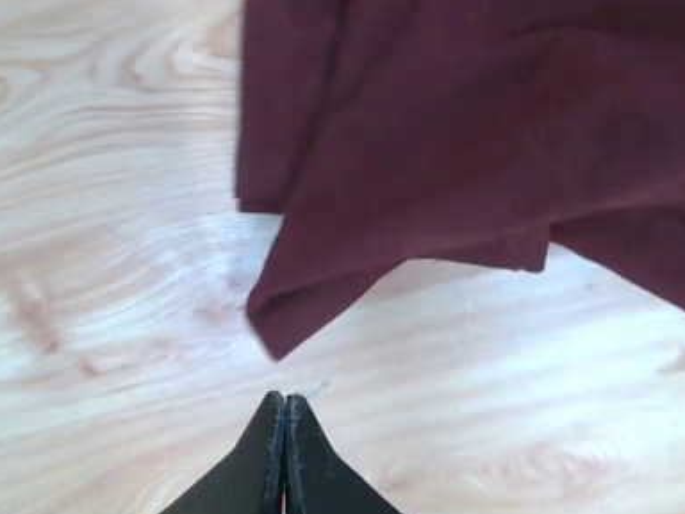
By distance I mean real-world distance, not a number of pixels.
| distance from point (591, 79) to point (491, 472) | 16.8 centimeters |
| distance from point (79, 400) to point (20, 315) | 4.7 centimeters |
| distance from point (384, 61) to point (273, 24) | 4.5 centimeters |
